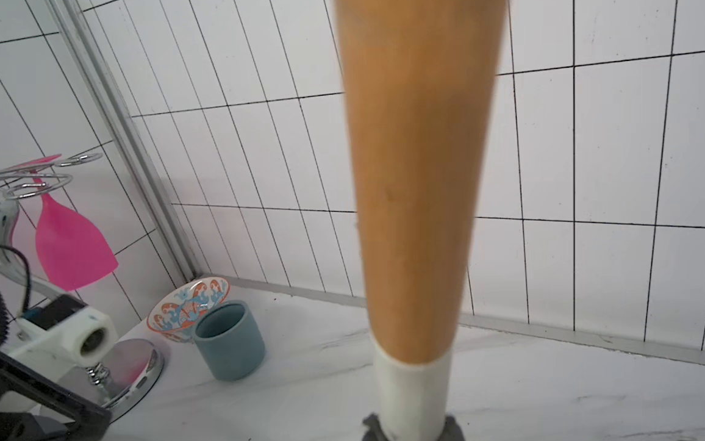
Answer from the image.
From this vantage point, how far off is point 31,351 in metres?

It's about 0.315 metres away.

What is the direct line distance between point 31,351 and point 147,304 in metres?

Around 0.559 metres, point to point.

Point 207,325 further away than point 147,304?

No

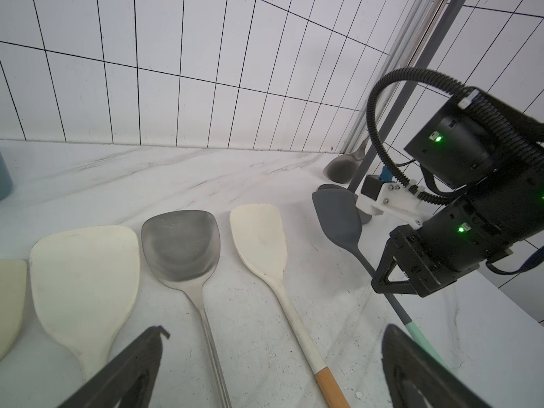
From this vantage point, how far off is point 372,22 in metres?

It's about 0.616 metres away.

What is the direct line distance between point 159,336 and point 372,22 in metres?

Around 0.785 metres, point to point.

Point 469,60 further away than point 159,336?

Yes

